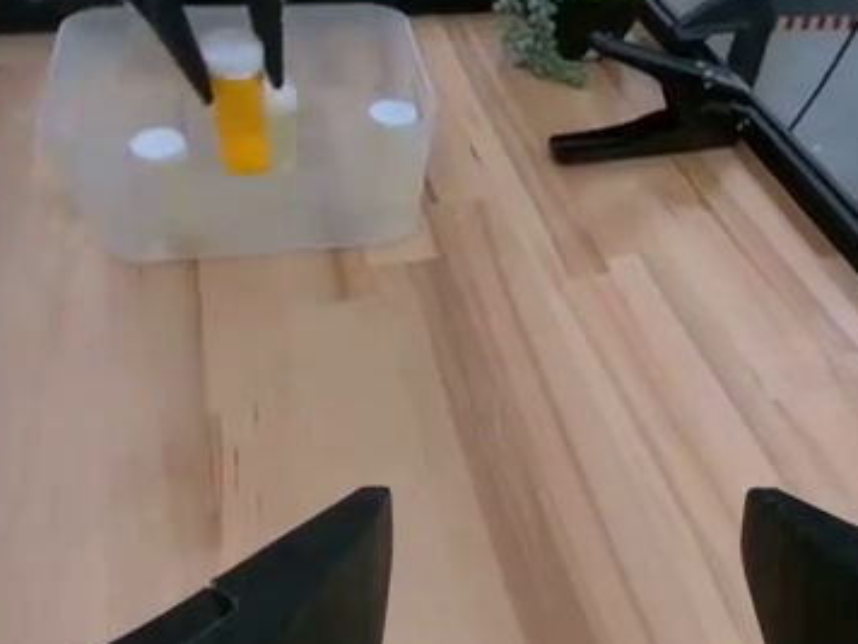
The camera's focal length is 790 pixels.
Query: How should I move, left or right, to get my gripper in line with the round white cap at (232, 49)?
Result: left
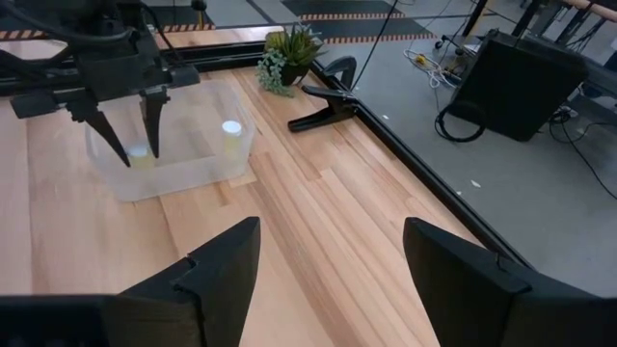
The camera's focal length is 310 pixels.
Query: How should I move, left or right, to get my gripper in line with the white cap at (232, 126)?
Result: left
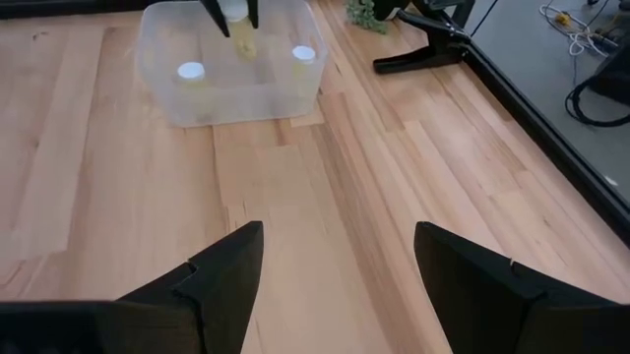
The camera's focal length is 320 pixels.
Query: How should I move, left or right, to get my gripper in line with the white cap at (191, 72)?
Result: left
